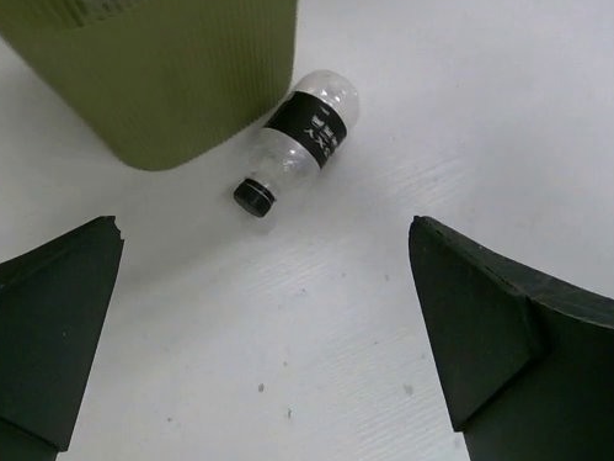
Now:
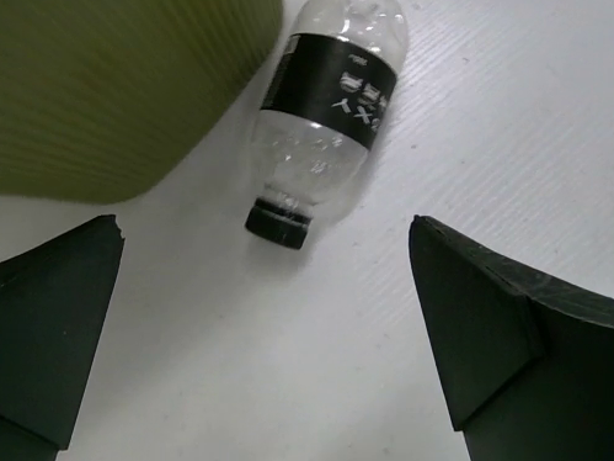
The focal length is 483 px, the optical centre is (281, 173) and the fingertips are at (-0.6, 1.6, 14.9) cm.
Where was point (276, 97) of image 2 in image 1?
[273, 121]
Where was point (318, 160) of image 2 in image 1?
[288, 162]
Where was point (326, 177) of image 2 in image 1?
[291, 174]
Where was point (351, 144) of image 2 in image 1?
[310, 159]
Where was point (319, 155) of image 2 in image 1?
[290, 159]
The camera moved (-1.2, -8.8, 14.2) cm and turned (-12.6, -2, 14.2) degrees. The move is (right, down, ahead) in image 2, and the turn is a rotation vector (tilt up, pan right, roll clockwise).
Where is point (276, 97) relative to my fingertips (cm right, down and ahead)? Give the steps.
Match in image 1: (273, 121)
Lens distortion: small
Without the rotation = (273, 121) rotated by (12.6, 2, -14.2) degrees = (263, 12)
Parallax in y = 12 - 97 = -85 px
Pixels from centre = 12 - 173 = -161 px
Depth = (focal length · move down - pixels from centre · move ahead) / parallax = (483 · (-8.8) - (-161) · 14.2) / (-85) = (-4250.4 - (-2286.2)) / (-85) = -1964.2 / (-85) = 23.1 cm
Right of the camera = (x - centre x) · depth / focal length = (276 - 281) · 23.1 / 483 = -0.2 cm
Down from the camera = (y - centre y) · depth / focal length = (97 - 173) · 23.1 / 483 = -3.6 cm
From the fingertips = (right, down, depth) - fingertips = (-0.2, -3.6, 23.1) - (-0.6, 1.6, 14.9) = (0.4, -5.2, 8.2) cm
Is that point where the fingertips would close? no
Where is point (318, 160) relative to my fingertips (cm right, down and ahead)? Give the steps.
Match in image 1: (288, 162)
Lens distortion: small
Without the rotation = (288, 162) rotated by (12.6, 2, -14.2) degrees = (289, 51)
Parallax in y = 51 - 160 = -109 px
Pixels from centre = 51 - 173 = -122 px
Depth = (focal length · move down - pixels from centre · move ahead) / parallax = (483 · (-8.8) - (-122) · 14.2) / (-109) = (-4250.4 - (-1732.4)) / (-109) = -2518 / (-109) = 23.1 cm
Right of the camera = (x - centre x) · depth / focal length = (318 - 281) · 23.1 / 483 = 1.8 cm
Down from the camera = (y - centre y) · depth / focal length = (160 - 173) · 23.1 / 483 = -0.6 cm
From the fingertips = (right, down, depth) - fingertips = (1.8, -0.6, 23.1) - (-0.6, 1.6, 14.9) = (2.4, -2.2, 8.2) cm
Is that point where the fingertips would close? no
